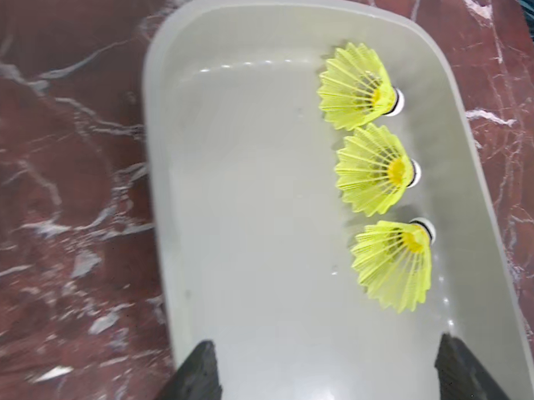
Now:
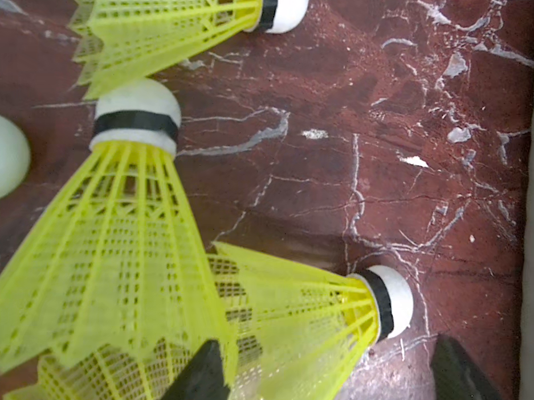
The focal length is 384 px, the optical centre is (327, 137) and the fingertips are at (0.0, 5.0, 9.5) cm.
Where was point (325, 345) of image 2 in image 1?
out of view
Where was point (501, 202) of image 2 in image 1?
[167, 358]
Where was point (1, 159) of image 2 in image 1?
out of view
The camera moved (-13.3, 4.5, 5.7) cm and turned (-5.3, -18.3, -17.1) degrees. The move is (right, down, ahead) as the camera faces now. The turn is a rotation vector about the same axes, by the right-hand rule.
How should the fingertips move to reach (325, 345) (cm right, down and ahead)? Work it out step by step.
Same point in image 1: out of view, so can't triangulate
Depth by eye ≈ 11.9 cm
Right of the camera ≈ -0.1 cm
Down from the camera ≈ 6.0 cm
Offset = (right, down, depth) - fingertips = (-0.1, 6.0, 11.9) - (0.0, 5.0, 9.5) = (-0.1, 1.0, 2.4) cm
Between the fingers? no
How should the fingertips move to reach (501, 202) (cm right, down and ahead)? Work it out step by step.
Same point in image 1: (167, 358)
Lens distortion: small
With the camera's turn undone = (167, 358) rotated by (5.3, 18.3, 17.1) degrees = (256, 264)
Shift in x = 256 - 501 = -245 px
Pixels from centre = 256 - 327 = -71 px
Depth = (focal length × move right - pixels from centre × move ahead) / shift = (384 × (-13.3) - (-71) × 5.7) / (-245) = (-5107.2 - (-404.7)) / (-245) = -4702.5 / (-245) = 19.2 cm
Right of the camera ≈ 8.7 cm
Down from the camera ≈ 3.0 cm
Offset = (right, down, depth) - fingertips = (8.7, 3.0, 19.2) - (0.0, 5.0, 9.5) = (8.7, -2.0, 9.7) cm
Between the fingers? no
